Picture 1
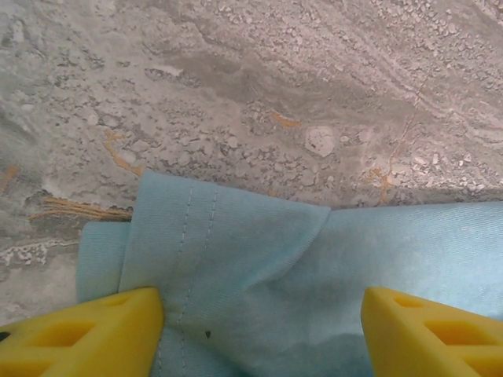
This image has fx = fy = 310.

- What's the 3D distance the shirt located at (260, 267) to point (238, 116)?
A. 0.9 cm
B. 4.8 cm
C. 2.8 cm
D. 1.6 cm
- B. 4.8 cm
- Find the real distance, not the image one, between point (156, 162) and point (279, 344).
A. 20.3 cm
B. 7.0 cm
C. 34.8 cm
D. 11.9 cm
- B. 7.0 cm
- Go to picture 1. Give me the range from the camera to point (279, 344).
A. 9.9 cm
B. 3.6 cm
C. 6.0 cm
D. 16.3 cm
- A. 9.9 cm
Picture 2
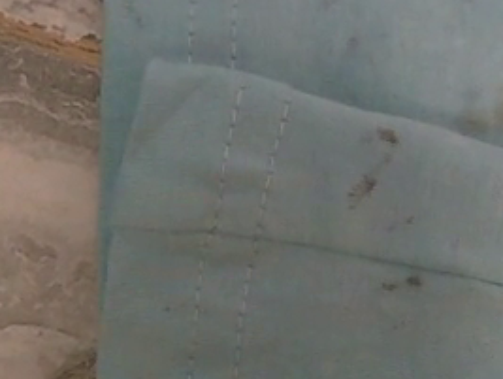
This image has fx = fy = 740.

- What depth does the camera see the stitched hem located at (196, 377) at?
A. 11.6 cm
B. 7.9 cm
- A. 11.6 cm
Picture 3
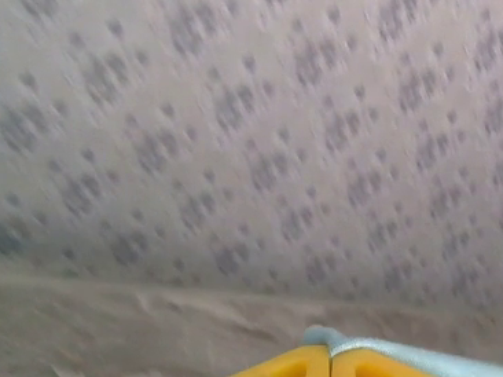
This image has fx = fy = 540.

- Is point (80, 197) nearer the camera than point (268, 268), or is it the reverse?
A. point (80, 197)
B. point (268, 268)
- A. point (80, 197)
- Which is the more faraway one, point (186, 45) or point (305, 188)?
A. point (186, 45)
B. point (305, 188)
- B. point (305, 188)
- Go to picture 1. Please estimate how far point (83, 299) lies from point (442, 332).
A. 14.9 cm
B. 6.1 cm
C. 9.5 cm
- C. 9.5 cm
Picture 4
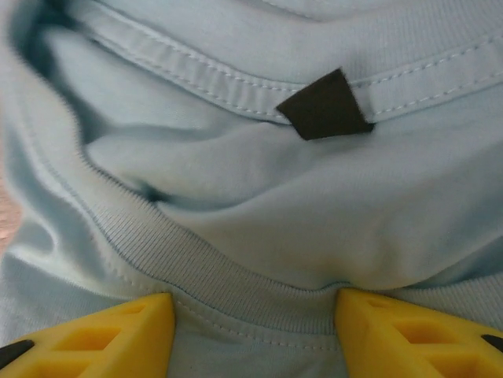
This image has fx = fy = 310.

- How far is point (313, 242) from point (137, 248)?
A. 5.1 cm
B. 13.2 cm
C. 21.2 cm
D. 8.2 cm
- A. 5.1 cm
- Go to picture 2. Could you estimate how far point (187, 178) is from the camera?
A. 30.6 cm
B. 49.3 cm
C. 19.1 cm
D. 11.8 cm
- D. 11.8 cm
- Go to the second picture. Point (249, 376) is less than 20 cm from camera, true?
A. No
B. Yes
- B. Yes
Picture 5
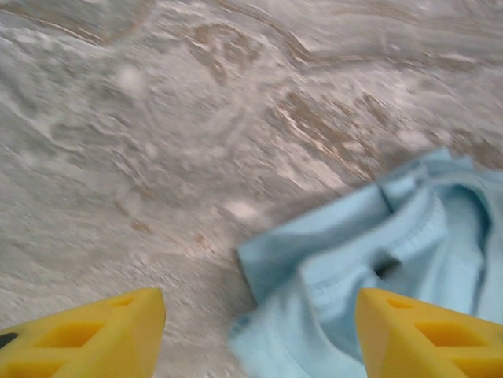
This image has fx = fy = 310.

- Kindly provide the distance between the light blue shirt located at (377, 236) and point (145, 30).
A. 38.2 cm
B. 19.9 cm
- B. 19.9 cm
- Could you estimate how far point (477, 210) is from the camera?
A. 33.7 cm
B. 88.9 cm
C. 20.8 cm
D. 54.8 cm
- C. 20.8 cm
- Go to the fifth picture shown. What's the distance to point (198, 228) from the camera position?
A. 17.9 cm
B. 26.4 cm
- A. 17.9 cm
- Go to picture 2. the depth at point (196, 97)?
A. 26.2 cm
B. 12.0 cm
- B. 12.0 cm
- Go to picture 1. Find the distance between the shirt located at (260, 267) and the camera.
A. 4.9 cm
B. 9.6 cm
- B. 9.6 cm
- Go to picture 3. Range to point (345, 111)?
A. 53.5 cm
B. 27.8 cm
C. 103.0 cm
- A. 53.5 cm
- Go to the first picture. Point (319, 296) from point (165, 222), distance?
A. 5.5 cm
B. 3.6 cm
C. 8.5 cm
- A. 5.5 cm
